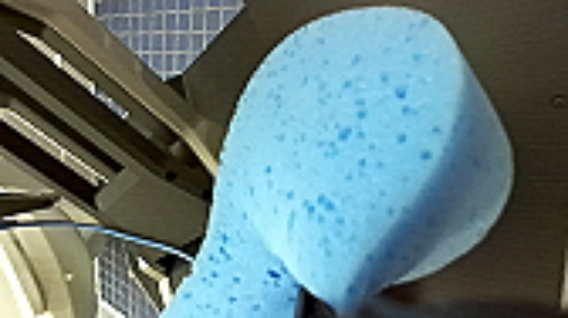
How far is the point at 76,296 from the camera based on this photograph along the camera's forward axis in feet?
1.661

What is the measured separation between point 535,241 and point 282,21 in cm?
29.6

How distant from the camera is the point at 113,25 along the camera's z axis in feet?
3.066

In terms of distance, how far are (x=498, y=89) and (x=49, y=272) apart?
63.8 cm

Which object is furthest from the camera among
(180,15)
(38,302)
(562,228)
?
(180,15)

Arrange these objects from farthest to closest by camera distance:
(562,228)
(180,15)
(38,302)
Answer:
(180,15) > (38,302) > (562,228)

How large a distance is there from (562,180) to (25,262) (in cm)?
66.1

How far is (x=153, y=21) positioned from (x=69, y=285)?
696mm

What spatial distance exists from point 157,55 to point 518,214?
888mm

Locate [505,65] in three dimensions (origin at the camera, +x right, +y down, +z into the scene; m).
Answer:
(0.166, -0.069, 0.211)

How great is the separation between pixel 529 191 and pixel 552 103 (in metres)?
0.062

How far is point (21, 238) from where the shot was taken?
47.1cm

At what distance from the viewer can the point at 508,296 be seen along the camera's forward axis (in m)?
0.217

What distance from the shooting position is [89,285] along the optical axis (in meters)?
0.555

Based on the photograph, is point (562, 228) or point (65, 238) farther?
point (65, 238)

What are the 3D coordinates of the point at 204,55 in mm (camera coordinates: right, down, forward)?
(-113, -169, 469)

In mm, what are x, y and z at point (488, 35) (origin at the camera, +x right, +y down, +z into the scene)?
(157, -93, 216)

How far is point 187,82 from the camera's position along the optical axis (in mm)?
495

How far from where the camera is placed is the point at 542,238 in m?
0.208

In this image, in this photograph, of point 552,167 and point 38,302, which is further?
point 38,302

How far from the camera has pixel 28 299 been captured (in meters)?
0.449

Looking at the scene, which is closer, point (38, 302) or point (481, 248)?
point (481, 248)

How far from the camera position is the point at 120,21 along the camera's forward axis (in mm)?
915
